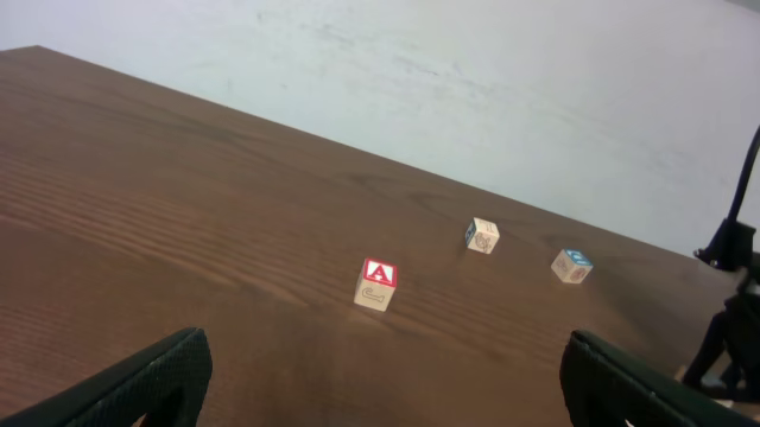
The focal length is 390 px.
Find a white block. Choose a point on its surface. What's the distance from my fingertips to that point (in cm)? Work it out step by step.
Where the fingertips would meet: pixel (379, 349), depth ≈ 9.5 cm
White block: pixel (571, 266), depth ≈ 46.4 cm
Ahead = object depth - fingertip depth = 46.4 - 9.5 = 36.9 cm
Right of the fingertips ≈ 22.8 cm
Down from the fingertips ≈ 3.0 cm
Straight-line distance = √(ahead² + right² + down²) = √(36.9² + 22.8² + 3.0²) = 43.5 cm
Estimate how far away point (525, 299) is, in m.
0.421
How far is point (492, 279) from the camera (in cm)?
43.4
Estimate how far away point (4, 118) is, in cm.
40.3
